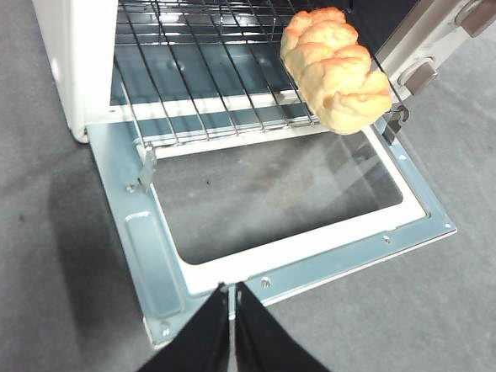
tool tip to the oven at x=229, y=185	223 mm
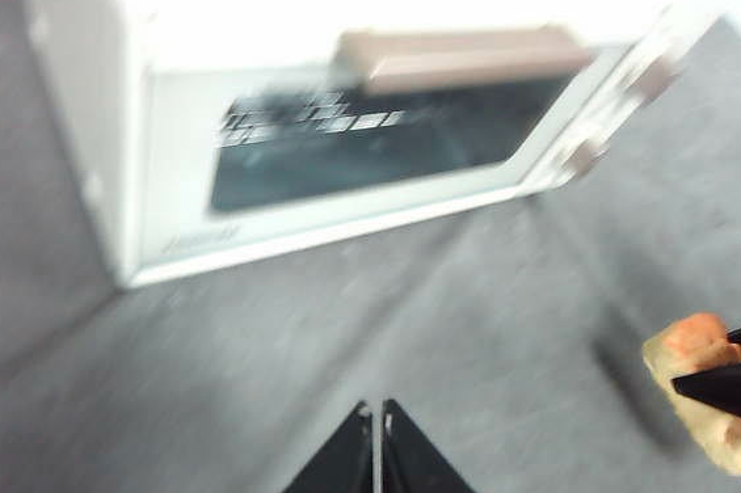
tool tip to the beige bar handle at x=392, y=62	155 mm
